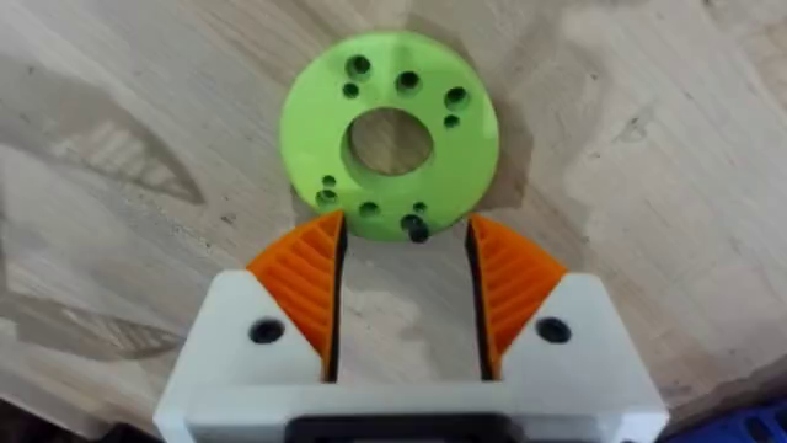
Q: I'm wondering whether the green disc is less wide than 4 cm. True or false?
A: False.
Q: What depth does the camera see the green disc at?
A: 16.7 cm.
